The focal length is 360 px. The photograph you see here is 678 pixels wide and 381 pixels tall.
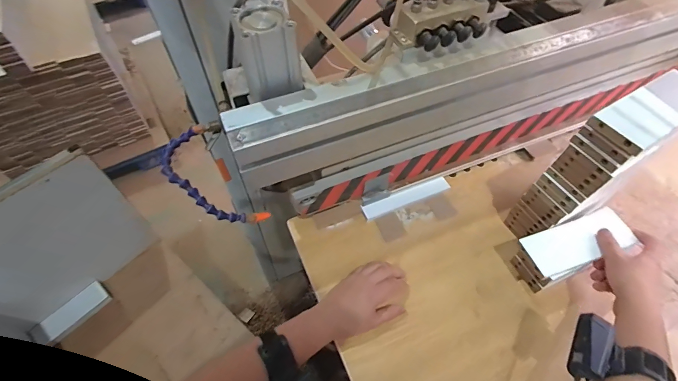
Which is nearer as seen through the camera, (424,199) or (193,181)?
(424,199)

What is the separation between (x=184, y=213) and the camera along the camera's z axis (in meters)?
1.731

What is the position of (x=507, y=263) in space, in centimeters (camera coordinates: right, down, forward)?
(27.1, 11.8, 57.7)

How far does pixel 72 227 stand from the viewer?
77.1 cm

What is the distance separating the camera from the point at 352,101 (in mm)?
448

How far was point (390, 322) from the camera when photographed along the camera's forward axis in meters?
0.530

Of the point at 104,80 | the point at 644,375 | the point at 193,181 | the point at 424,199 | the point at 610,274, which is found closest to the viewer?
the point at 644,375

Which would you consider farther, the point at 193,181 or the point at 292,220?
the point at 193,181

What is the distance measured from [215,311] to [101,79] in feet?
3.942

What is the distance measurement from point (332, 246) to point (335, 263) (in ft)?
0.099

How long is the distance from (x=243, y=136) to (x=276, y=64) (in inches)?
3.80

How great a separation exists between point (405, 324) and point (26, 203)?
2.377 feet

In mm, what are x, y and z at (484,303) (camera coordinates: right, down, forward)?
(216, 169, 535)

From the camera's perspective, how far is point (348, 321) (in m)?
0.497

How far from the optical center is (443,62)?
482 millimetres

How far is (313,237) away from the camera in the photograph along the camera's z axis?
0.599 metres

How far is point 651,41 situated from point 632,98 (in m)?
0.315

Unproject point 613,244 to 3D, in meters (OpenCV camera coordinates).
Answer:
(0.377, 0.074, 0.493)

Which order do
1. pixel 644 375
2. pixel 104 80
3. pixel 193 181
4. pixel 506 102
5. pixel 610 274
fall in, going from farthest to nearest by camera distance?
pixel 193 181, pixel 104 80, pixel 506 102, pixel 610 274, pixel 644 375

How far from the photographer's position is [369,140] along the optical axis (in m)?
0.545

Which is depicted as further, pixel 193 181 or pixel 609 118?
pixel 193 181

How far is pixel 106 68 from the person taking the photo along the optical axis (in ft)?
4.863

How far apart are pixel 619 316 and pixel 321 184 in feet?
1.404
